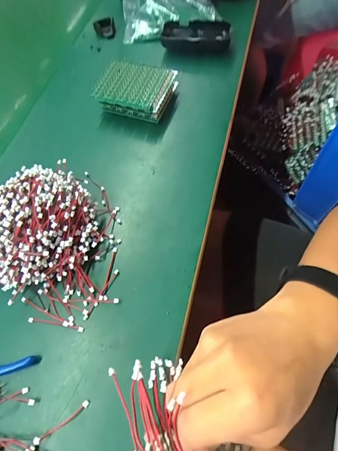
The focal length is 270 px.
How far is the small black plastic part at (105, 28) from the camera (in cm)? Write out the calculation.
Edges: (93, 27), (115, 27)
Real size ≈ 3.9 cm
Size in pixels = 115 - 93 = 22 px
Distance = focal length × real size / size in pixels = 270 × 3.9 / 22 = 47.9 cm
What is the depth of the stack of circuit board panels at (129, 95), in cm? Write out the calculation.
Edges: (97, 80), (171, 97)
Real size ≈ 10.8 cm
Size in pixels = √((171 - 97)² + (97 - 80)²) = 76 px
Distance = focal length × real size / size in pixels = 270 × 10.8 / 76 = 38.4 cm
